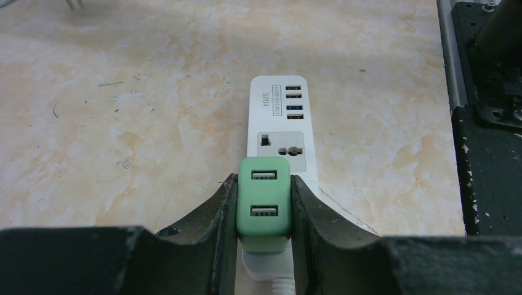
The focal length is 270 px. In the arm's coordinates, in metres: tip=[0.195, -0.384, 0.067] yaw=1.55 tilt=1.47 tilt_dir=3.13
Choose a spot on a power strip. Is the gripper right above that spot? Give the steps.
Power strip: at (279, 117)
Spot straight below the gripper: (265, 182)
Gap right in the image ≈ 0.011 m
Gap up in the image ≈ 0.068 m
Image right, in the arm's axes = (cos(yaw), sin(yaw)) = (cos(1.55), sin(1.55)) = (0.021, 1.000)
Image up, in the arm's axes = (-sin(yaw), cos(yaw)) = (-1.000, 0.021)
Move = gap right * image right + gap up * image up = 0.011 * (0.021, 1.000) + 0.068 * (-1.000, 0.021) = (-0.068, 0.012) m
Goal = tip + move = (0.195, -0.384) + (-0.068, 0.012) = (0.127, -0.372) m
Length of the move = sqrt((-0.068)^2 + 0.012^2) = 0.069 m
Lined up (within 0.02 m)? 0.069 >= 0.02, so no
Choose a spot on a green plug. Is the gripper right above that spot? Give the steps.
Green plug: at (263, 215)
Spot straight below the gripper: (265, 182)
Gap right in the image ≈ 0.001 m
Gap up in the image ≈ -0.027 m
Image right, in the arm's axes = (cos(yaw), sin(yaw)) = (cos(1.55), sin(1.55)) = (0.021, 1.000)
Image up, in the arm's axes = (-sin(yaw), cos(yaw)) = (-1.000, 0.021)
Move = gap right * image right + gap up * image up = 0.001 * (0.021, 1.000) + (-0.027) * (-1.000, 0.021) = (0.027, 0.000) m
Goal = tip + move = (0.195, -0.384) + (0.027, 0.000) = (0.222, -0.384) m
Length of the move = sqrt(0.027^2 + 0.000^2) = 0.027 m
Lined up (within 0.02 m)? 0.027 >= 0.02, so no
